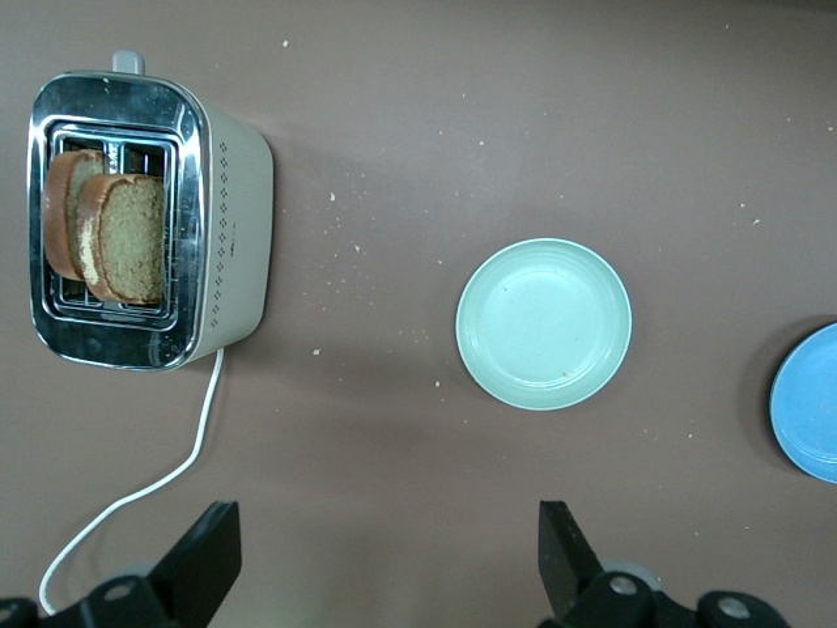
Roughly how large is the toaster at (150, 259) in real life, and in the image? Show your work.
Physical size ≈ 24.3 cm
Edges: (150, 76), (150, 369)
Size in pixels = 369 - 76 = 293 px
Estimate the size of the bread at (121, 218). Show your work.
Physical size ≈ 10.1 cm
Edges: (121, 174), (121, 301)
Size in pixels = 301 - 174 = 127 px
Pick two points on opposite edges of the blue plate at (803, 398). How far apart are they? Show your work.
Physical size ≈ 15.2 cm
Edges: (803, 342), (803, 470)
Size in pixels = 470 - 342 = 128 px
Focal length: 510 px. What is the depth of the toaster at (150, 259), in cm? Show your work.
Distance from the camera = focal length · physical size / size in pixels = 510 · 24.3 / 293 = 42.3 cm
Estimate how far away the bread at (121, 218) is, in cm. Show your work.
Distance from the camera = focal length · physical size / size in pixels = 510 · 10.1 / 127 = 40.6 cm
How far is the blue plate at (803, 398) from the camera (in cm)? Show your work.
Distance from the camera = focal length · physical size / size in pixels = 510 · 15.2 / 128 = 60.6 cm
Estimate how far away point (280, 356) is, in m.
0.617
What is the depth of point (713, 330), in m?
0.587
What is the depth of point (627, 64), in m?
0.551
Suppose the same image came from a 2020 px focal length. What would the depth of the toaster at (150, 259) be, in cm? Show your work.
Distance from the camera = focal length · physical size / size in pixels = 2020 · 24.3 / 293 = 167.5 cm
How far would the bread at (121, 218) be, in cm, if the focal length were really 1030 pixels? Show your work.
Distance from the camera = focal length · physical size / size in pixels = 1030 · 10.1 / 127 = 81.9 cm
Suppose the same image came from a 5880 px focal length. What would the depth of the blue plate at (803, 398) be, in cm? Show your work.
Distance from the camera = focal length · physical size / size in pixels = 5880 · 15.2 / 128 = 698.2 cm
